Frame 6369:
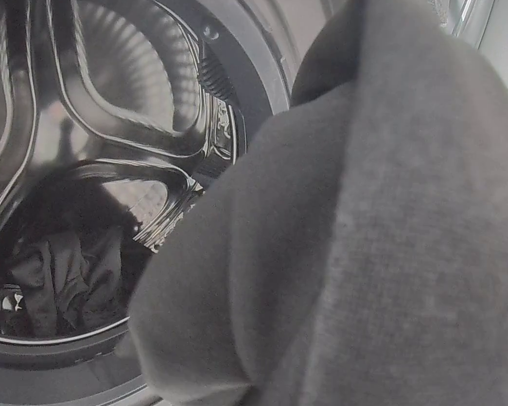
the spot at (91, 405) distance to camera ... 0.16 m
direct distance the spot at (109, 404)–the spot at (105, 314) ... 0.10 m
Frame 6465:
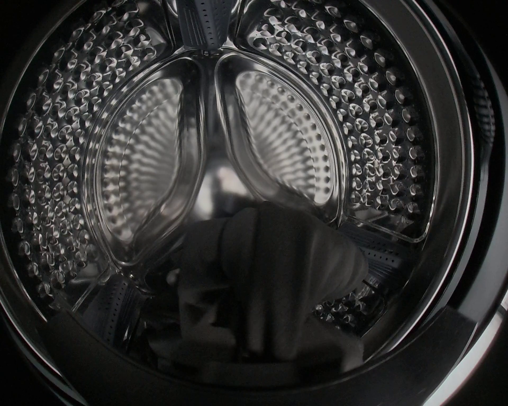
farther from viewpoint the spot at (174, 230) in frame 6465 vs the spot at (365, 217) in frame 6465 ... the spot at (365, 217) in frame 6465
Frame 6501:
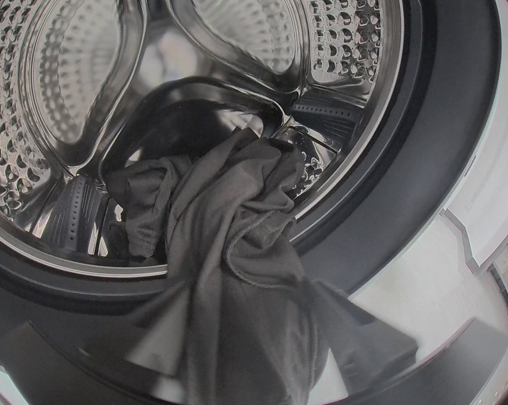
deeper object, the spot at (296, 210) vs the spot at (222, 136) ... the spot at (222, 136)
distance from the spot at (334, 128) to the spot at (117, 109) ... 0.32 m
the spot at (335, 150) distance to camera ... 0.24 m
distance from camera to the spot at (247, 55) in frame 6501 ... 0.20 m
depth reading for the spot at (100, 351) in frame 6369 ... 0.21 m
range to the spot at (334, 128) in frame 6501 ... 0.22 m
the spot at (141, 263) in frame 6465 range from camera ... 0.19 m
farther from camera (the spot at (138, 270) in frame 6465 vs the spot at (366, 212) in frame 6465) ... the spot at (366, 212) in frame 6465
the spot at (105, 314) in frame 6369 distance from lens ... 0.25 m
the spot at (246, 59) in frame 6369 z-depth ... 0.14 m
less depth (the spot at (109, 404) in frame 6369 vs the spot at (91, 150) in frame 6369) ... the spot at (109, 404) in frame 6369
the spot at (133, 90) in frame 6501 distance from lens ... 0.15 m
